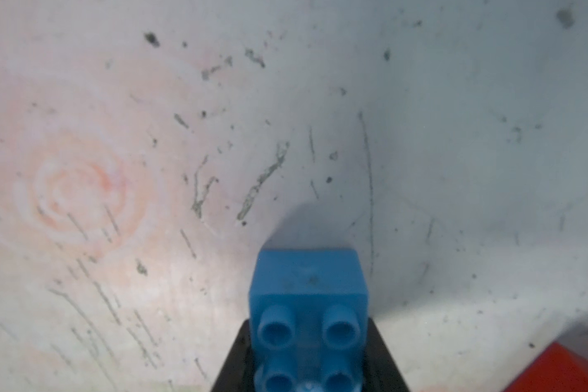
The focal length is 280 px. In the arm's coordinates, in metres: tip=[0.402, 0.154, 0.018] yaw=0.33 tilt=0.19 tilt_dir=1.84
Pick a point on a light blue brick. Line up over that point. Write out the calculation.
Light blue brick: pixel (309, 297)
Where the gripper would land: (303, 329)
Offset right in the image ≈ 0.002 m
Offset up in the image ≈ 0.025 m
Image right, in the arm's axes = (cos(yaw), sin(yaw)) = (cos(0.33), sin(0.33)) = (0.946, 0.324)
Image up, in the arm's axes = (-sin(yaw), cos(yaw)) = (-0.324, 0.946)
Move = offset right × image right + offset up × image up = 0.002 × (0.946, 0.324) + 0.025 × (-0.324, 0.946) = (-0.006, 0.024) m
Target = tip + move = (0.402, 0.154) + (-0.006, 0.024) = (0.396, 0.178) m
Distance to move = √((-0.006)² + 0.024²) = 0.025 m
Lined up before the move (within 0.02 m)? 0.025 ≥ 0.02, so no
